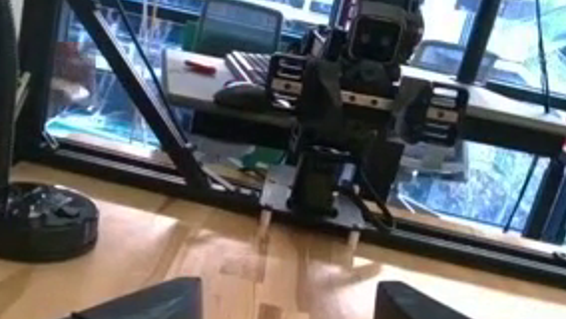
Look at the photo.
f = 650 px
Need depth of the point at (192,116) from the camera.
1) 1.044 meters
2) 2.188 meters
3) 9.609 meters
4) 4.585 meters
1

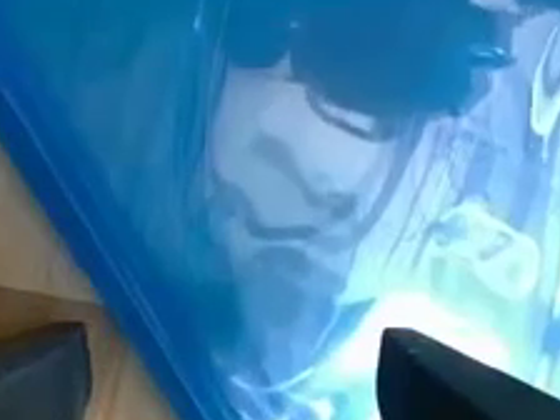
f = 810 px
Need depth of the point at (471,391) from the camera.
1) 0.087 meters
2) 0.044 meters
1

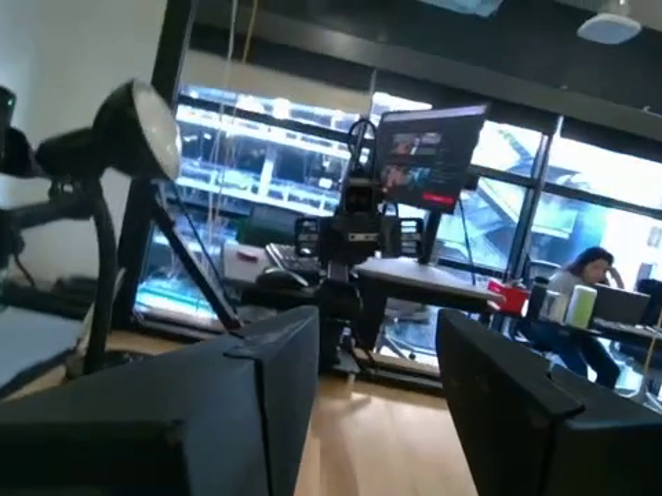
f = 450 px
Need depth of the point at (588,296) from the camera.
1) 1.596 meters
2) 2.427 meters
2

